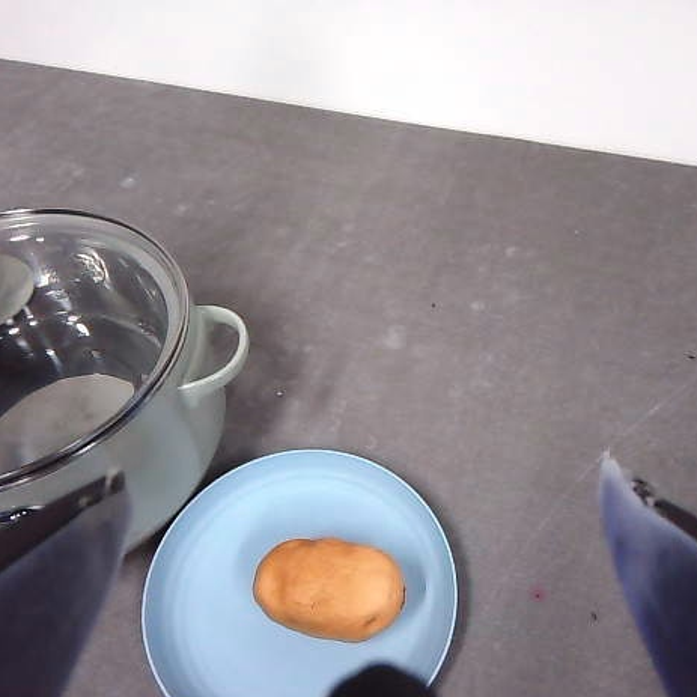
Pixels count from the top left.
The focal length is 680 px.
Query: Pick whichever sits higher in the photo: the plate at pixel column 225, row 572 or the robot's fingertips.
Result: the robot's fingertips
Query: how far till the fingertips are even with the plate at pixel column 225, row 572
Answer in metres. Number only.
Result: 0.264
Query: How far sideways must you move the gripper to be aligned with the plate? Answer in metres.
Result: 0.098 left
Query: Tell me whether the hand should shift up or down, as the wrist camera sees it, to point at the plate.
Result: down
